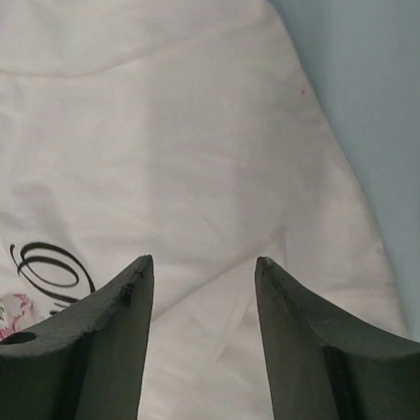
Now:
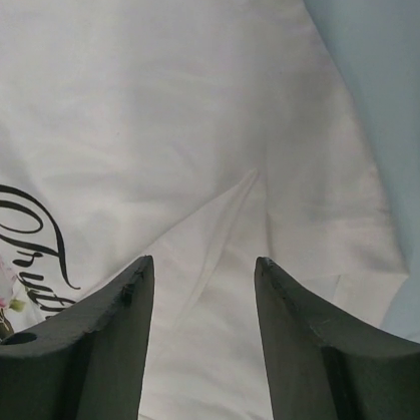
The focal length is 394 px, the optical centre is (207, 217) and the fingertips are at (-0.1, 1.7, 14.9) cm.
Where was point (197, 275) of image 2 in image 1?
[221, 333]
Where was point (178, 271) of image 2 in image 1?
[203, 328]
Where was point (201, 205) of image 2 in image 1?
[226, 270]
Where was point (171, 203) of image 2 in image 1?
[199, 268]
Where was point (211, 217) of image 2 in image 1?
[234, 281]
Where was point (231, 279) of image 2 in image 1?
[250, 338]
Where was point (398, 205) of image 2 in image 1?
[402, 282]
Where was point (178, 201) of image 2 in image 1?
[205, 266]
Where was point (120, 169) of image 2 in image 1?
[154, 234]
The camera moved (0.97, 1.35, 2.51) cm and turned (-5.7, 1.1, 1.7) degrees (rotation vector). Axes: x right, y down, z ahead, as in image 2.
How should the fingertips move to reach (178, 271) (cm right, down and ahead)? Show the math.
Match in image 1: (203, 328)
Lens distortion: small
Without the rotation = (203, 328) rotated by (5.7, -1.1, -1.7) degrees = (198, 287)
Disparity in x = 198 - 178 = 20 px
Pixels from centre = 198 - 207 = -9 px
Depth = (focal length * move right - pixels from centre * move ahead) / disparity = (394 * 0.97 - (-9) * 2.51) / 20 = (382.18 - (-22.59)) / 20 = 404.77 / 20 = 20.2 cm
Right of the camera = (x - centre x) * depth / focal length = (178 - 207) * 20.2 / 394 = -1.5 cm
Down from the camera = (y - centre y) * depth / focal length = (271 - 217) * 20.2 / 394 = 2.8 cm
From the fingertips = (right, down, depth) - fingertips = (-1.5, 2.8, 20.2) - (-0.1, 1.7, 14.9) = (-1.4, 1.1, 5.3) cm
Is that point where the fingertips would close? no
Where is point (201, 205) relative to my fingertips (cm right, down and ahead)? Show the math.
Match in image 1: (226, 270)
Lens distortion: small
Without the rotation = (226, 270) rotated by (5.7, -1.1, -1.7) degrees = (219, 230)
Disparity in y = 230 - 205 = 25 px
Pixels from centre = 230 - 217 = 13 px
Depth = (focal length * move down - pixels from centre * move ahead) / disparity = (394 * 1.35 - 13 * 2.51) / 25 = (531.9 - 32.63) / 25 = 499.27 / 25 = 20.0 cm
Right of the camera = (x - centre x) * depth / focal length = (201 - 207) * 20.0 / 394 = -0.3 cm
Down from the camera = (y - centre y) * depth / focal length = (205 - 217) * 20.0 / 394 = -0.6 cm
From the fingertips = (right, down, depth) - fingertips = (-0.3, -0.6, 20.0) - (-0.1, 1.7, 14.9) = (-0.2, -2.3, 5.1) cm
Is that point where the fingertips would close? no
